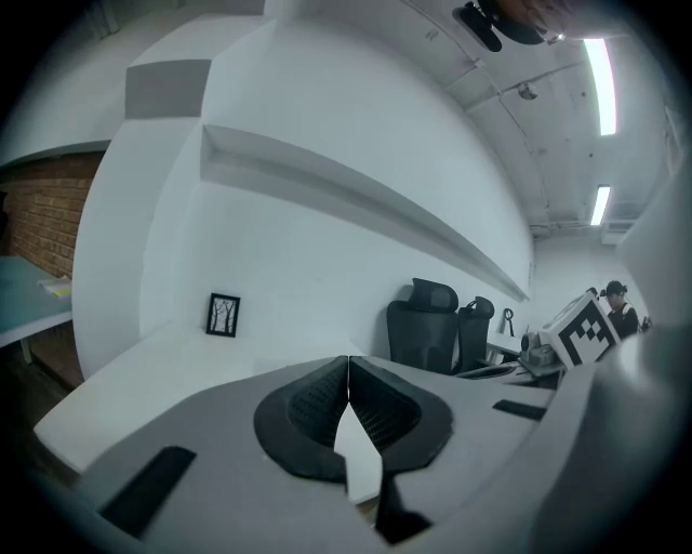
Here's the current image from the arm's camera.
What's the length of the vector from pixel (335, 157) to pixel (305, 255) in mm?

408

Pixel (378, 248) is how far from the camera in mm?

828

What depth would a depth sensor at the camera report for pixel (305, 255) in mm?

670

